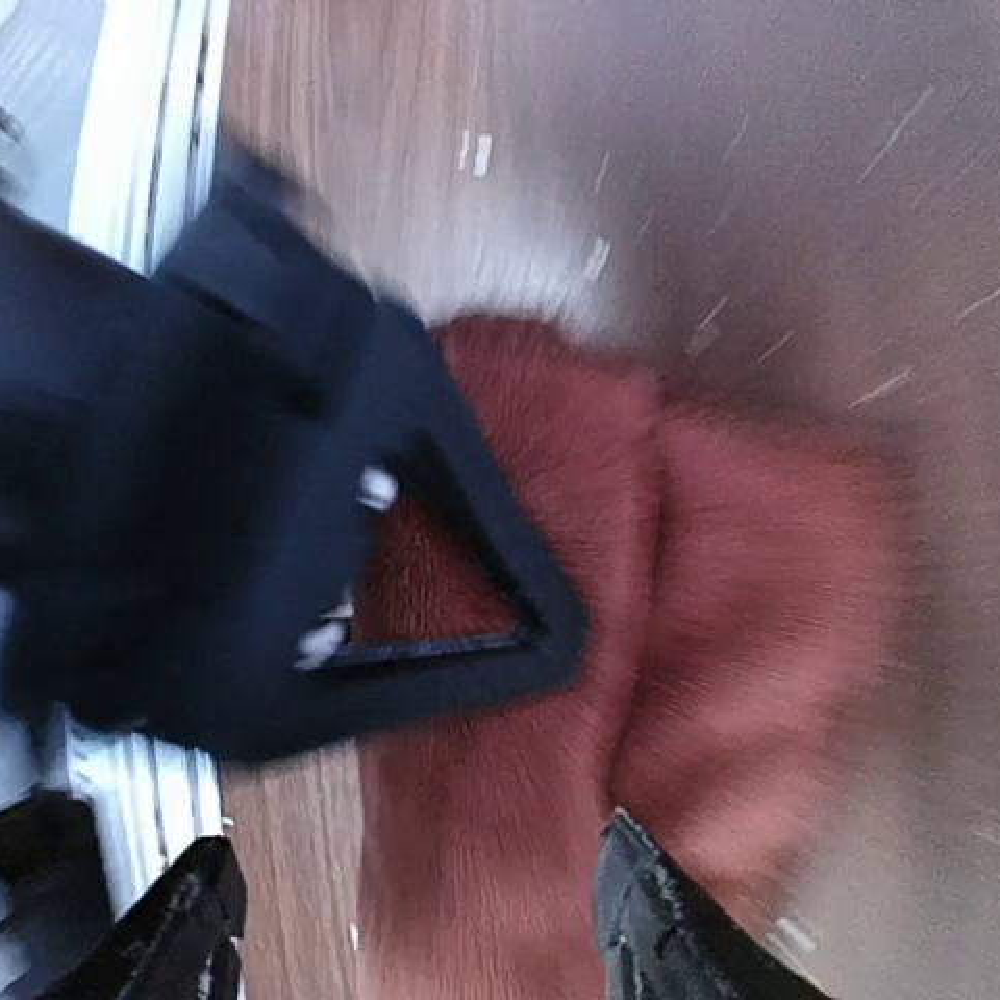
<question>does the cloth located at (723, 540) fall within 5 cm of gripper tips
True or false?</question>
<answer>false</answer>
